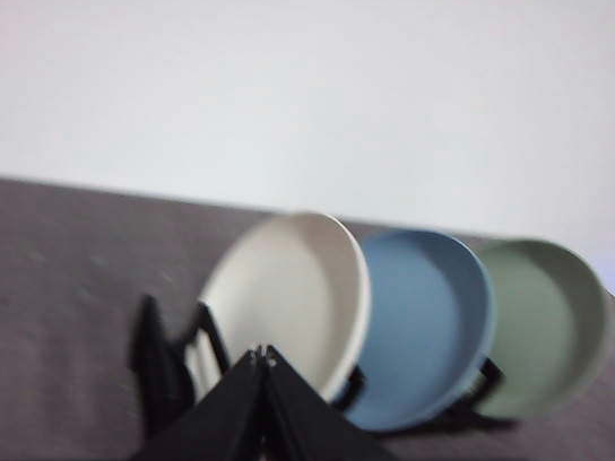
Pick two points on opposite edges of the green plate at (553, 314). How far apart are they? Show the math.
True size ≈ 18.0 cm
Opposite edges: (543, 242), (543, 411)
Size in the image = 411 − 242 = 169 px
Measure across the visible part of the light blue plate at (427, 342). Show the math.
True size ≈ 18.0 cm
Opposite edges: (414, 424), (432, 231)
Size in the image = √((432 − 414)² + (424 − 231)²) = 194 px
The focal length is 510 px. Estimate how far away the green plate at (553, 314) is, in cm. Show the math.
Depth = focal length × true size / size in the image = 510 × 18.0 / 169 = 54.3 cm
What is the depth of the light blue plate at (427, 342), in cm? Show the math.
Depth = focal length × true size / size in the image = 510 × 18.0 / 194 = 47.3 cm
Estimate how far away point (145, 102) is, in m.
0.718
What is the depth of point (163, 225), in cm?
72.6
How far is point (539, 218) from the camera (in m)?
1.106
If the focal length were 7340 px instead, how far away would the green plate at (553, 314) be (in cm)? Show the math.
Depth = focal length × true size / size in the image = 7340 × 18.0 / 169 = 781.8 cm
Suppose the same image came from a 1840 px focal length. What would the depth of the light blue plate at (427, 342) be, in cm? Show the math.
Depth = focal length × true size / size in the image = 1840 × 18.0 / 194 = 170.7 cm
